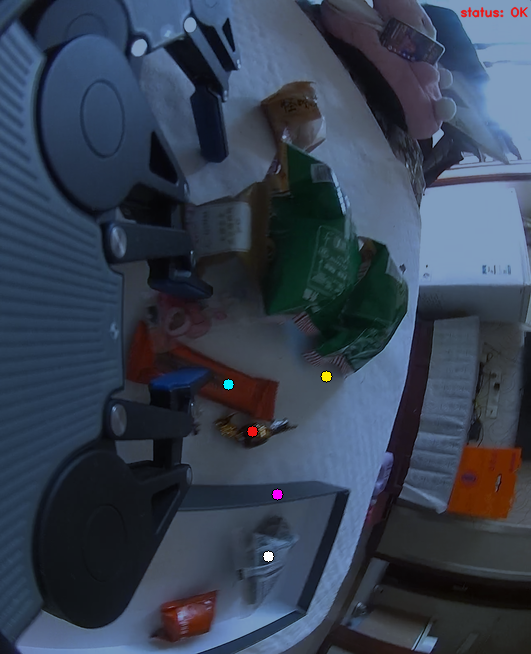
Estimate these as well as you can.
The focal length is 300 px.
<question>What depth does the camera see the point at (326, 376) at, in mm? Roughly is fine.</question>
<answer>The distance from the camera to the point at (326, 376) is 316 millimetres.</answer>
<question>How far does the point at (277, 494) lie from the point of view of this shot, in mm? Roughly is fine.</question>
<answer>Looking through the camera, the point at (277, 494) is about 213 millimetres away.</answer>
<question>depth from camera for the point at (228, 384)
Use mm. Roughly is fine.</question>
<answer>Seen from the camera, the point at (228, 384) lies at a depth of 201 millimetres.</answer>
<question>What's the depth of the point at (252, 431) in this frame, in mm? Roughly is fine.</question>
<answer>The point at (252, 431) is at a depth of 213 millimetres.</answer>
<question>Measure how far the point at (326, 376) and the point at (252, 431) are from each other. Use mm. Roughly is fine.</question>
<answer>The segment joining the point at (326, 376) and the point at (252, 431) has a length of 127 millimetres.</answer>
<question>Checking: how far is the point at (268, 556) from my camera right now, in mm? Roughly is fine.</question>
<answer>The picture puts the point at (268, 556) at a depth of 194 millimetres.</answer>
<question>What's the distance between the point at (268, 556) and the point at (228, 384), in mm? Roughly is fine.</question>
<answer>distance from the point at (268, 556) to the point at (228, 384) is roughly 146 millimetres</answer>
